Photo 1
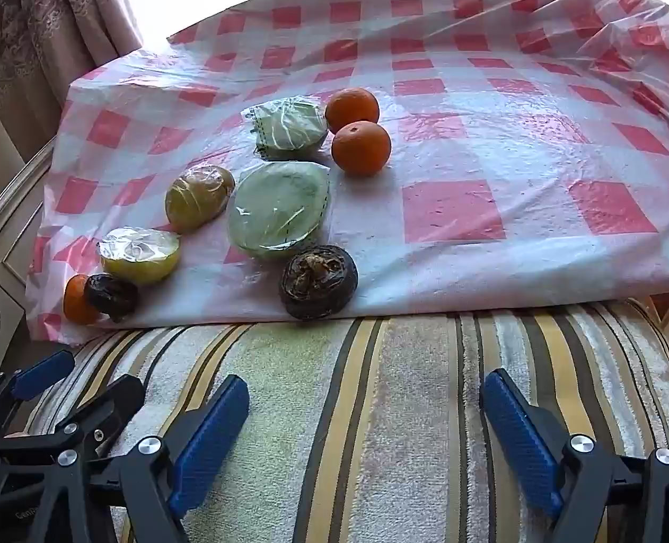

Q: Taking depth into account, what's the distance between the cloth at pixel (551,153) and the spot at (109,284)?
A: 33.4 cm
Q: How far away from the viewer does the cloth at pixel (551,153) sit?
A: 19.7 cm
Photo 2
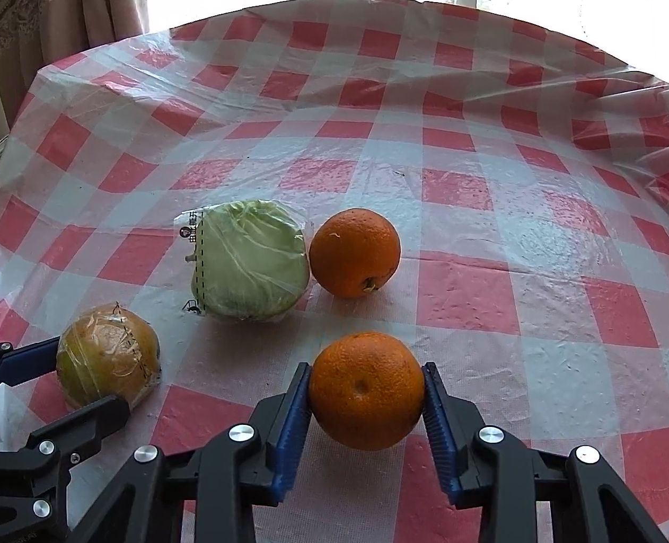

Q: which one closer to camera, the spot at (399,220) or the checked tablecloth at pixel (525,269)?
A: The checked tablecloth at pixel (525,269)
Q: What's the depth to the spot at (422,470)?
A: 10.8 cm
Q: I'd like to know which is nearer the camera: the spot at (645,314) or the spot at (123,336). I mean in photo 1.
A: The spot at (645,314)
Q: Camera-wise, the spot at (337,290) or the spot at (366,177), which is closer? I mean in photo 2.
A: The spot at (337,290)
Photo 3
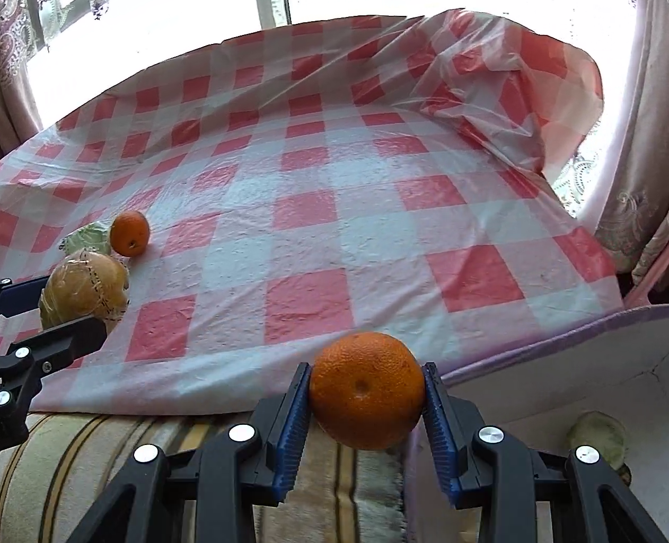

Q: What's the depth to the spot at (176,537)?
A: 5.3 cm
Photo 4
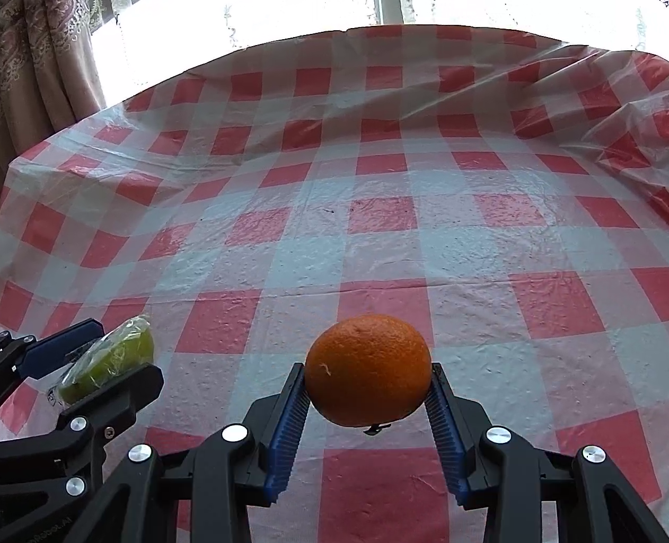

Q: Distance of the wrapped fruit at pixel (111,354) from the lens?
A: 11.0 cm
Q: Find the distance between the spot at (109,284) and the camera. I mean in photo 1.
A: 18.7 cm
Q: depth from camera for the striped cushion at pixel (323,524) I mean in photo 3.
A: 11.8 cm
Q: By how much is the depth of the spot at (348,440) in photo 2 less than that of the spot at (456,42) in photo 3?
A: 24.2 cm
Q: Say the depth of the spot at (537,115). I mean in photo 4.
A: 36.2 cm
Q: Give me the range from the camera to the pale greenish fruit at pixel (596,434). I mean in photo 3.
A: 16.8 cm
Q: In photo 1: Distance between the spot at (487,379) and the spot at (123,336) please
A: 21.3 cm
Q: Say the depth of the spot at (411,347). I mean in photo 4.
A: 9.6 cm
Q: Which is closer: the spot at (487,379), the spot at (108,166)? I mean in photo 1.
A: The spot at (487,379)
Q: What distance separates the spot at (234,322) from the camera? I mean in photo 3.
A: 20.8 cm
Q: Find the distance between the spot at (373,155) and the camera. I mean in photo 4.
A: 38.1 cm
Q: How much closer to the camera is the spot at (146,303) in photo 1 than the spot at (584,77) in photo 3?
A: 3.9 cm
